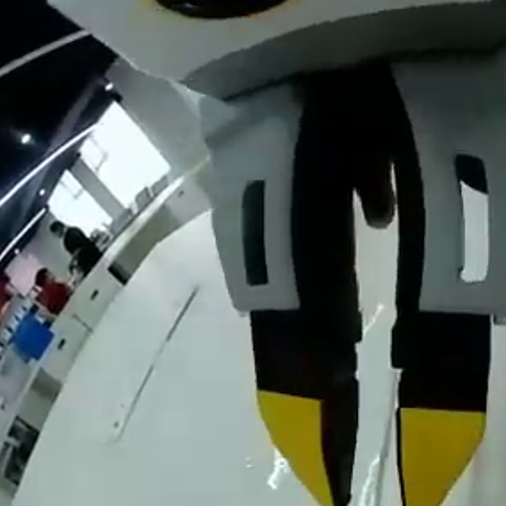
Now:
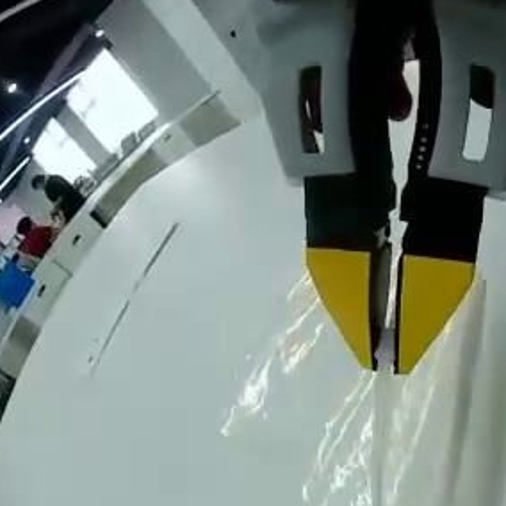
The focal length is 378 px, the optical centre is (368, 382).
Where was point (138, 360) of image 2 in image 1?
[164, 429]
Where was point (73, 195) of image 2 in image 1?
[91, 248]
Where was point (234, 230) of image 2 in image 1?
hidden
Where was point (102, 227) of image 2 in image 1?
[121, 283]
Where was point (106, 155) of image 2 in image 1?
[120, 210]
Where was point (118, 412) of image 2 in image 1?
[146, 480]
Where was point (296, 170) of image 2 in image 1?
moved
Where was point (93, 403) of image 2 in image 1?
[120, 469]
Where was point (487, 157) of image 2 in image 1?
moved
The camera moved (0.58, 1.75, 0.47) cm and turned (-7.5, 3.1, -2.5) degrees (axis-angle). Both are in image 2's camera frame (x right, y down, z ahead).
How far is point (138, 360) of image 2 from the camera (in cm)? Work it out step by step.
Match in image 1: (164, 429)
Lens distortion: too large to triangulate
Depth by eye: about 36.6 cm
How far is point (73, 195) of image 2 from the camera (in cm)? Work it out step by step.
Match in image 1: (91, 248)
Lens distortion: too large to triangulate
Depth by eye: about 259.5 cm
